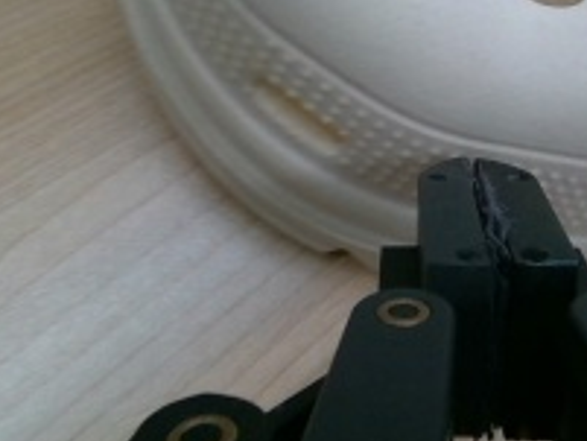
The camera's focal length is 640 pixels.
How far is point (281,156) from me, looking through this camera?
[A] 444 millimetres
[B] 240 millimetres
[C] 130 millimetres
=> [C] 130 millimetres
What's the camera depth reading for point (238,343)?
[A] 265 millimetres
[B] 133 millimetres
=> [B] 133 millimetres
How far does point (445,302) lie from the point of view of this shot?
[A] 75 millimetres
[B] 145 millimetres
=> [A] 75 millimetres
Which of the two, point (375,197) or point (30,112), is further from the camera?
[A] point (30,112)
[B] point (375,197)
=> [A] point (30,112)
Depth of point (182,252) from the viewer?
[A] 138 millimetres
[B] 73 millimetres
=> [A] 138 millimetres
